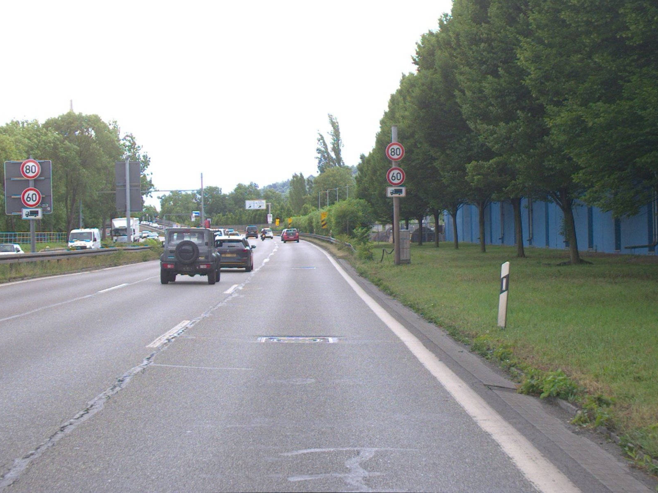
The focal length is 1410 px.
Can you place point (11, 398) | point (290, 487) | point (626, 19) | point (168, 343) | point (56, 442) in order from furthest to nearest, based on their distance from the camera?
point (626, 19) > point (168, 343) > point (11, 398) > point (56, 442) > point (290, 487)

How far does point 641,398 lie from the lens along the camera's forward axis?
1234cm

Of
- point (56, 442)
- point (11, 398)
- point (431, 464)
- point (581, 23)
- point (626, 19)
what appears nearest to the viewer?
point (431, 464)

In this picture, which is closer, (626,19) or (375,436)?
(375,436)

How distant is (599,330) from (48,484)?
12646 mm

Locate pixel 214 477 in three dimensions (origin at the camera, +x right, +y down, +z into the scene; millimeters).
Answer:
(-710, 1428, 8766)

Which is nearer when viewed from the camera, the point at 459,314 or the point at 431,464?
the point at 431,464

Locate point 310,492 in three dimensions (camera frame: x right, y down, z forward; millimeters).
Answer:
(-109, 1447, 8345)

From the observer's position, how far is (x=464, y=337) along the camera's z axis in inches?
836

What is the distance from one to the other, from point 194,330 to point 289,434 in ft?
38.1

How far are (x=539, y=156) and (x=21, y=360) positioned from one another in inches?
966

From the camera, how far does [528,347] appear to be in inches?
703

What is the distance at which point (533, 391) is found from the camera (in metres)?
13.9

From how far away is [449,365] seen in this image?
1659 centimetres

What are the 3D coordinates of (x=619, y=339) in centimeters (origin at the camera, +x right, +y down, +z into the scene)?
(384, 122, 1868)

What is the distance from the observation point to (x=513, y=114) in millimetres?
36191

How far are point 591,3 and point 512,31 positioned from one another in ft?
38.9

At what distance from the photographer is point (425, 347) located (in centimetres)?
1921

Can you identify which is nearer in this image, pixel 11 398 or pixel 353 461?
pixel 353 461

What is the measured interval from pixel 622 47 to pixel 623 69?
1.57m

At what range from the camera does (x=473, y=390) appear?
13877 millimetres

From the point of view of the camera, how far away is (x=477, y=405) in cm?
1275

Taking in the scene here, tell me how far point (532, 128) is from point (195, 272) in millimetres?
11145
